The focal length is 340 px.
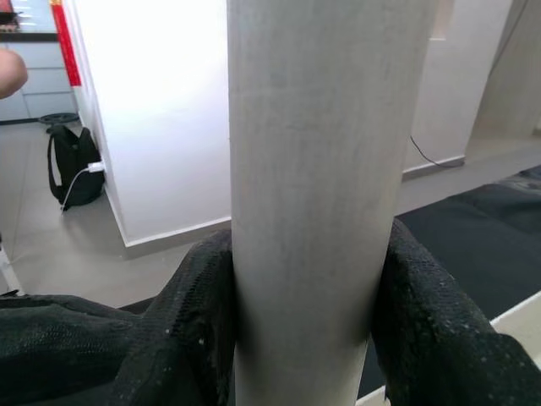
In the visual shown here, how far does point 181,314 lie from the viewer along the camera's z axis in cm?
6.1

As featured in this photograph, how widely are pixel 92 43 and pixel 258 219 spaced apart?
1.136 meters

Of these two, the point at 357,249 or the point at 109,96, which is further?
the point at 109,96

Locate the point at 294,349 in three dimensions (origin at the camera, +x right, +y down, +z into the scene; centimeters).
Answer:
(0.5, 3.1, 7.2)

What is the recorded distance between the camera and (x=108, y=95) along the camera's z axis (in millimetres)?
1045

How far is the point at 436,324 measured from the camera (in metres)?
0.058

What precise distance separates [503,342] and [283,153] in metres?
0.047

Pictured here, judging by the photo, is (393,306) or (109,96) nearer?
(393,306)

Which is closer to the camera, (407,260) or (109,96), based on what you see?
(407,260)

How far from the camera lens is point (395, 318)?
2.70 inches

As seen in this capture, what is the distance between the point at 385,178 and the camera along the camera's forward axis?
0.198 ft

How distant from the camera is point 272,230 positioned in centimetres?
6.2

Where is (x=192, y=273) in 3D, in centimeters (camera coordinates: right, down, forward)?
(-1.6, 1.5, 7.0)

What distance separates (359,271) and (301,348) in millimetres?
22

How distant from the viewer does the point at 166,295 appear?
66 mm

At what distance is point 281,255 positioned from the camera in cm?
6.3

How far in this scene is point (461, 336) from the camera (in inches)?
2.20

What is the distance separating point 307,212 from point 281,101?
1.9 cm

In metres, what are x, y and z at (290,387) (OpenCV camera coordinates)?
(0.004, 0.042, 0.078)
